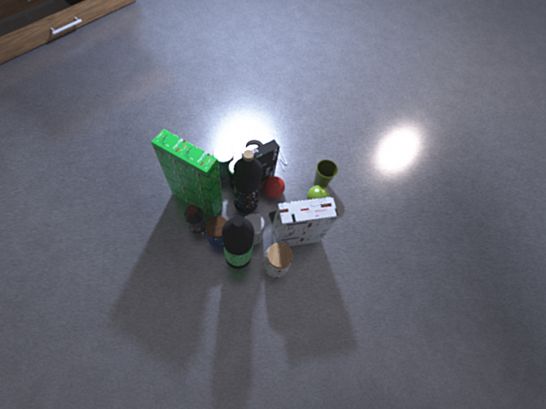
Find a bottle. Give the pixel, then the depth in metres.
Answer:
(238,241), 0.825 metres

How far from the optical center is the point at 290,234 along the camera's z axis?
982 millimetres

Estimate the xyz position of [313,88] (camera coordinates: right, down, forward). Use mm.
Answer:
(185, -526, 1432)

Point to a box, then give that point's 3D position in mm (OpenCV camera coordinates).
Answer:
(189, 172), at (-237, -90, 896)

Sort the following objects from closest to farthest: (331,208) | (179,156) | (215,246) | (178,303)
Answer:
(179,156) < (331,208) < (178,303) < (215,246)

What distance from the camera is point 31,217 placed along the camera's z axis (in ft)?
3.45

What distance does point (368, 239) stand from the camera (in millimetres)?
1136

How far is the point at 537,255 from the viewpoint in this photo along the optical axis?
1.18 metres

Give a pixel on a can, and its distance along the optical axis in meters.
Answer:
(224, 159), 1.094 meters

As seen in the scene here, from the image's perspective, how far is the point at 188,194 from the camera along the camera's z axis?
105.3 centimetres

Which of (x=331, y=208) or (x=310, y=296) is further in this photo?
(x=310, y=296)

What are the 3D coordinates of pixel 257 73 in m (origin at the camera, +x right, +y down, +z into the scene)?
(-0.073, -0.598, 1.439)

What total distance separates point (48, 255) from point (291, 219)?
788mm

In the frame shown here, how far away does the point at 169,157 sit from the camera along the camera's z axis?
0.88m

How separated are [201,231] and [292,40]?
1082 mm

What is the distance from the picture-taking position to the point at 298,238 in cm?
103.8

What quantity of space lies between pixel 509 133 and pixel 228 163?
127.3 centimetres

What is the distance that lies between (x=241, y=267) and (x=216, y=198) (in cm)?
23.9

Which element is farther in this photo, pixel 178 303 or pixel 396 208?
pixel 396 208

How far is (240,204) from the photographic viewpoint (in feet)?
3.53
